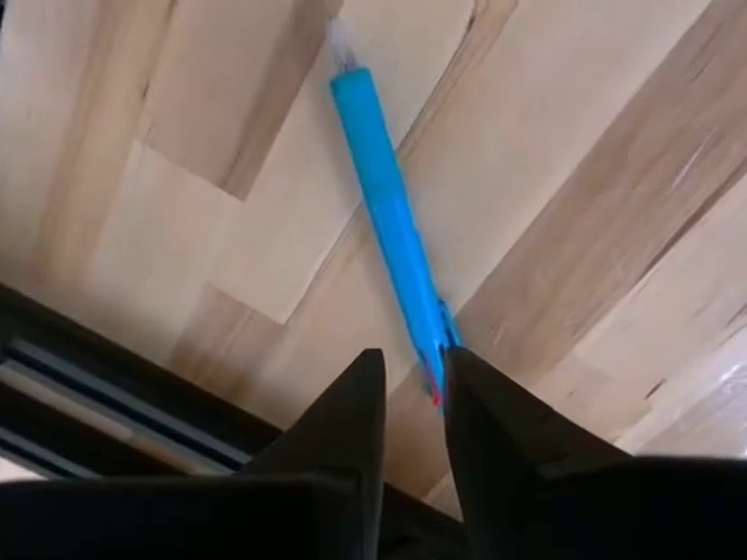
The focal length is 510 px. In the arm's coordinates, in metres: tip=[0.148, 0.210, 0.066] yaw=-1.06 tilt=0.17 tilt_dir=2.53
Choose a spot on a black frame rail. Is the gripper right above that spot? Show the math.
Black frame rail: at (89, 395)
Going straight down, the gripper lands at: (428, 251)
Error right in the picture ≈ -0.132 m
Error up in the picture ≈ -0.065 m
Picture right, in the arm's axes = (cos(yaw), sin(yaw)) = (cos(-1.06), sin(-1.06)) = (0.489, -0.872)
Picture up, in the arm's axes = (-sin(yaw), cos(yaw)) = (0.872, 0.489)
Move = error right × picture right + error up × picture up = -0.132 × (0.489, -0.872) + (-0.065) × (0.872, 0.489) = (-0.121, 0.083) m
Goal = tip + move = (0.148, 0.210) + (-0.121, 0.083) = (0.027, 0.293) m
Distance to move = √((-0.121)² + 0.083²) = 0.147 m
Lined up (within 0.02 m)? 0.147 ≥ 0.02, so no
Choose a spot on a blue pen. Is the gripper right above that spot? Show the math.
Blue pen: at (385, 218)
Going straight down, the gripper lands at: (428, 251)
Error right in the picture ≈ -0.014 m
Error up in the picture ≈ 0.012 m
Picture right, in the arm's axes = (cos(yaw), sin(yaw)) = (cos(-1.06), sin(-1.06)) = (0.489, -0.872)
Picture up, in the arm's axes = (-sin(yaw), cos(yaw)) = (0.872, 0.489)
Move = error right × picture right + error up × picture up = -0.014 × (0.489, -0.872) + 0.012 × (0.872, 0.489) = (0.004, 0.018) m
Goal = tip + move = (0.148, 0.210) + (0.004, 0.018) = (0.152, 0.228) m
Distance to move = √(0.004² + 0.018²) = 0.018 m
Lined up (within 0.02 m)? 0.018 < 0.02, so yes
